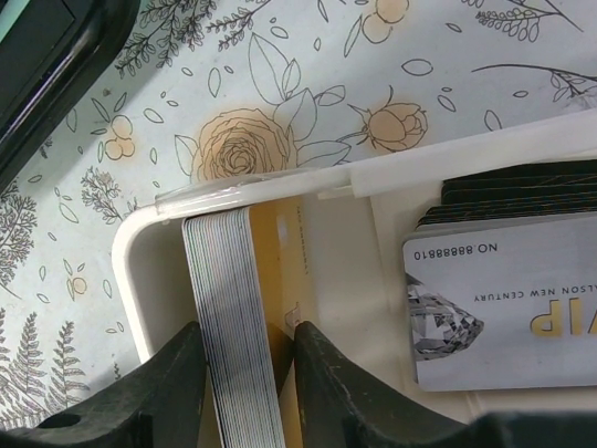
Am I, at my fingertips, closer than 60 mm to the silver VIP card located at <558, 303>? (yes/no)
no

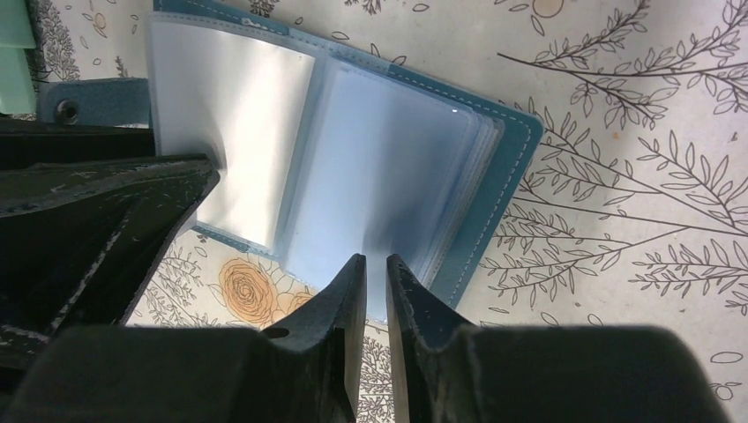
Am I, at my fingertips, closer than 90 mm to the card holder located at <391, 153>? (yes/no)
yes

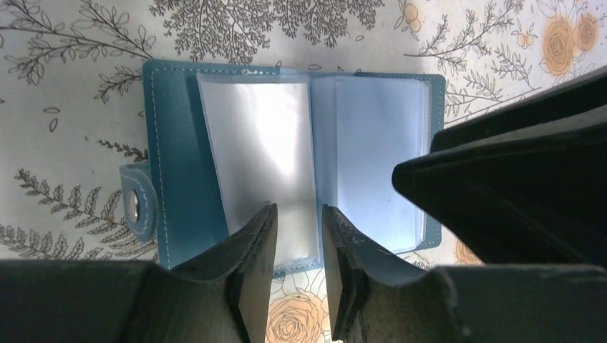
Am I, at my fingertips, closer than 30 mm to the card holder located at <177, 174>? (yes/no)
no

